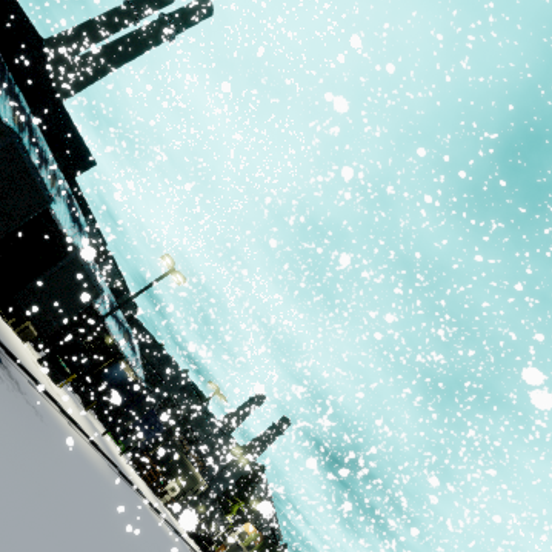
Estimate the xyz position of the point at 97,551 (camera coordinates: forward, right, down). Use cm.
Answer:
(1187, -463, 709)

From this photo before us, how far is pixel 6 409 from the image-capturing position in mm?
12749

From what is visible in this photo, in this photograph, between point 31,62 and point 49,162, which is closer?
point 31,62

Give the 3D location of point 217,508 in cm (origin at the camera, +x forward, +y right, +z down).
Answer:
(5905, -758, 2857)

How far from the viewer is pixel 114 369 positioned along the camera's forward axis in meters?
54.2

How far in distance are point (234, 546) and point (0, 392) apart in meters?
48.9

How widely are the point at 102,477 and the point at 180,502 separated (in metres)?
33.9

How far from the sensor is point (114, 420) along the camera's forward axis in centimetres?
5020

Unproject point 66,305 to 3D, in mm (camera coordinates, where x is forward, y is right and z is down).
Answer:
(17702, -8046, 1128)

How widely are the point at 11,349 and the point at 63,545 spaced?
39.9 ft

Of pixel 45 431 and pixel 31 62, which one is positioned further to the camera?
pixel 31 62

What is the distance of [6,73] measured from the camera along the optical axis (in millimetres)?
25091

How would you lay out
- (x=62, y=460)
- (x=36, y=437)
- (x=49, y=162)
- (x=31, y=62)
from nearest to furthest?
(x=36, y=437), (x=62, y=460), (x=31, y=62), (x=49, y=162)

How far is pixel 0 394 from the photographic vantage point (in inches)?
523

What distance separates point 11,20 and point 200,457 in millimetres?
58157

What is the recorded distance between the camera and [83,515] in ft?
42.8

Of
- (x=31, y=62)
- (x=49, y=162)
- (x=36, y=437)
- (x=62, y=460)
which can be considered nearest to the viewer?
(x=36, y=437)

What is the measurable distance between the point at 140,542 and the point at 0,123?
17.1 meters

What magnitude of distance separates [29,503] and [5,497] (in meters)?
1.27

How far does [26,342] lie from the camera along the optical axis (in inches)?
1135

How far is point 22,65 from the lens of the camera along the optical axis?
26192 mm

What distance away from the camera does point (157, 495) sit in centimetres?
4810
